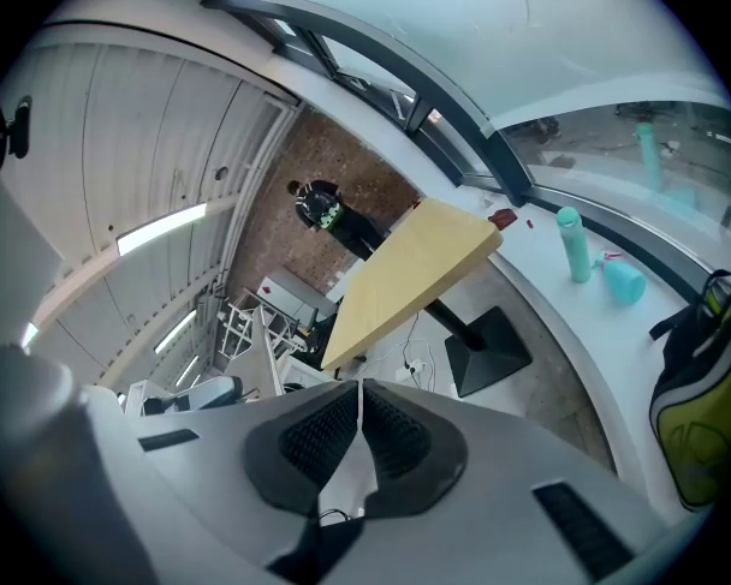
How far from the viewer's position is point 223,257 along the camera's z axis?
10.026ft

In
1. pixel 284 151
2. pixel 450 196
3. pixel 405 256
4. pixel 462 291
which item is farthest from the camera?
pixel 284 151

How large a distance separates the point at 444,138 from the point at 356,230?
4.246 ft

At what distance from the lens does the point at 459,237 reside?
36.6 cm

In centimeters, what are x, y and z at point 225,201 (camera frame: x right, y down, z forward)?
(-231.8, -151.5, 235.6)

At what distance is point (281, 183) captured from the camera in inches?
102.13

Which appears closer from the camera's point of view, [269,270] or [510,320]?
[510,320]

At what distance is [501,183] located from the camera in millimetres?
666

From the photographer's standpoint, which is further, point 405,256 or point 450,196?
point 450,196

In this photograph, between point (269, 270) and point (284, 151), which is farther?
point (269, 270)

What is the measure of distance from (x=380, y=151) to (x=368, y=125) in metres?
0.264

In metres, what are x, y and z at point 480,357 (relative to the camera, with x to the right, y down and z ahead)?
(0.594, 0.337, 0.829)

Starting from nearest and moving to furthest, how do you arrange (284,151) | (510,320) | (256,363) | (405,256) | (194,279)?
(256,363), (405,256), (510,320), (284,151), (194,279)

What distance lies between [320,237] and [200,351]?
5.682m

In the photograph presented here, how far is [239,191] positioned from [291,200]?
1.133 meters

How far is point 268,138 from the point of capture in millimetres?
1840

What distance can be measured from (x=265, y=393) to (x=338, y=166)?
3.061 m

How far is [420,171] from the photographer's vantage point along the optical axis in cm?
144.4

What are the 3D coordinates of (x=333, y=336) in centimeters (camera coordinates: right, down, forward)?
(-12.2, 17.2, 68.3)

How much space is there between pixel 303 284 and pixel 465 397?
3.413 metres

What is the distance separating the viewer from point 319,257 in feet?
10.907

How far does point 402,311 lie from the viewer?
39.8cm

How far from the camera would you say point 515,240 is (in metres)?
0.642
